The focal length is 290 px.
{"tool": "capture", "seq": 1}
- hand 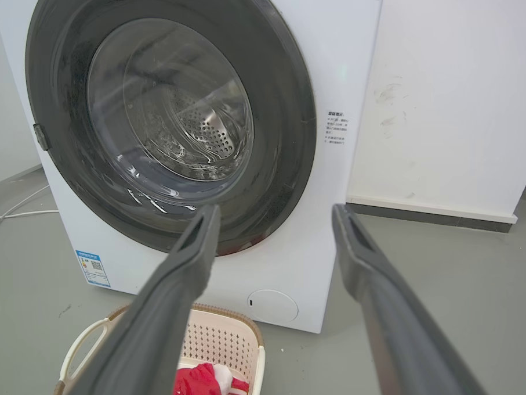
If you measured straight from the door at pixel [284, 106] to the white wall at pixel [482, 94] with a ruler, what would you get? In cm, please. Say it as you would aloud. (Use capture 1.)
eighty centimetres

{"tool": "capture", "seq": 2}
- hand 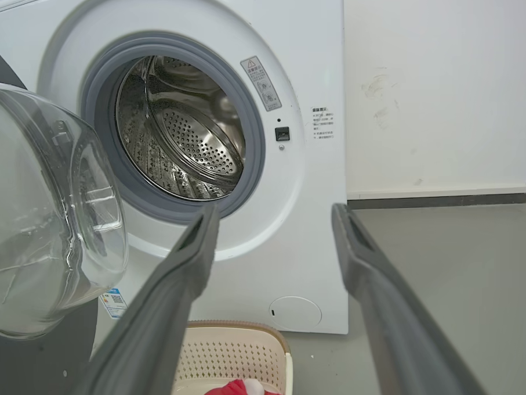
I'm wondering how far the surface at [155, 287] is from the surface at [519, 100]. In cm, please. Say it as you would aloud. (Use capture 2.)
one hundred seventeen centimetres

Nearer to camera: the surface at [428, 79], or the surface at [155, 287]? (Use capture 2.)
the surface at [155, 287]

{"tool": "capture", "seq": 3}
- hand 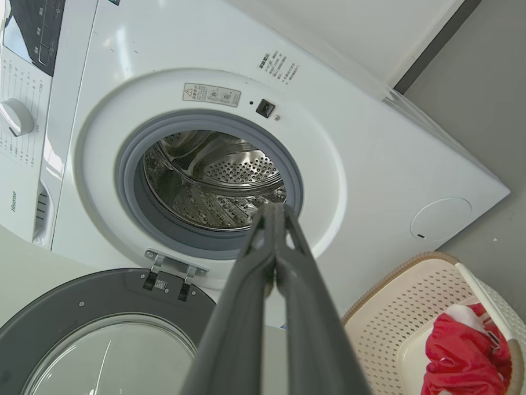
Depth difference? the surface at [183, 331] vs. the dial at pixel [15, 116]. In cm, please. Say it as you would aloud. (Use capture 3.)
fourteen centimetres

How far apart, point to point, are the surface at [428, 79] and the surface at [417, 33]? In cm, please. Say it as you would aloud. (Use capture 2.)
fourteen centimetres

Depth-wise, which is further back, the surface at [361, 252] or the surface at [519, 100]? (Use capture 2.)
the surface at [519, 100]

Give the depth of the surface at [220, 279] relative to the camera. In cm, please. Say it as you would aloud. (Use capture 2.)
sixty-one centimetres

